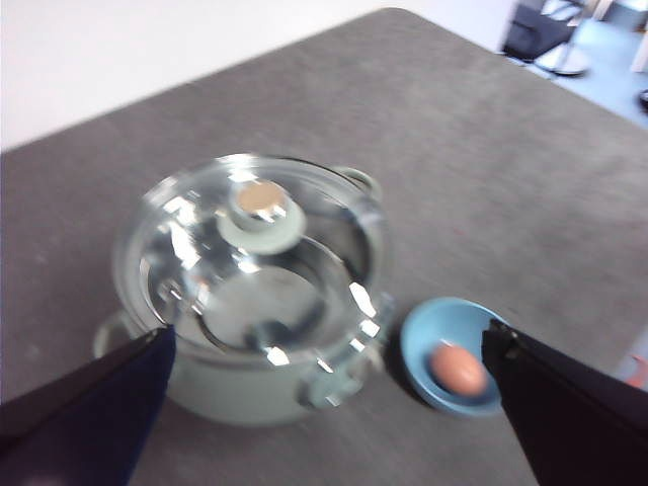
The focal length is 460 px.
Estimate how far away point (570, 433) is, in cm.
9.5
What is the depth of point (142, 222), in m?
0.414
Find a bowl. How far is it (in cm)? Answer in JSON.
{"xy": [447, 319], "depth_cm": 49.1}
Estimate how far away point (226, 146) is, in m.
0.695
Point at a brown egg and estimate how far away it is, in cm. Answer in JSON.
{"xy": [458, 370], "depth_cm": 45.6}
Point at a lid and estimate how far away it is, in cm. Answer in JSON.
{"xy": [261, 299], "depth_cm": 49.9}
